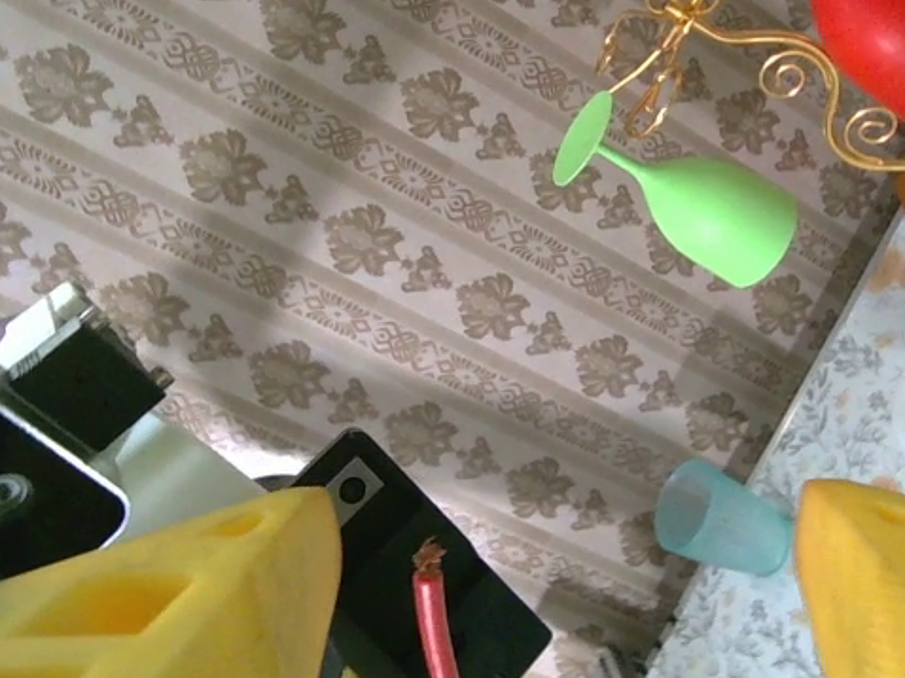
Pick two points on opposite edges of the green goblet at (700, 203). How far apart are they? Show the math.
Actual size ≈ 18.3 cm
Endpoints: (568, 128), (785, 252)
Size in the image = √((785 - 568)² + (252 - 128)²) = 250 px
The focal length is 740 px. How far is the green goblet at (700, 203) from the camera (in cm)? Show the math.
Depth = focal length × actual size / size in the image = 740 × 18.3 / 250 = 54.2 cm
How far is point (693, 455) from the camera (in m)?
0.776
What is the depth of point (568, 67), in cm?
69.3
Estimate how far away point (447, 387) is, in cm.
70.7
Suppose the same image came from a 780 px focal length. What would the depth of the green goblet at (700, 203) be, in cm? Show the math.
Depth = focal length × actual size / size in the image = 780 × 18.3 / 250 = 57.1 cm
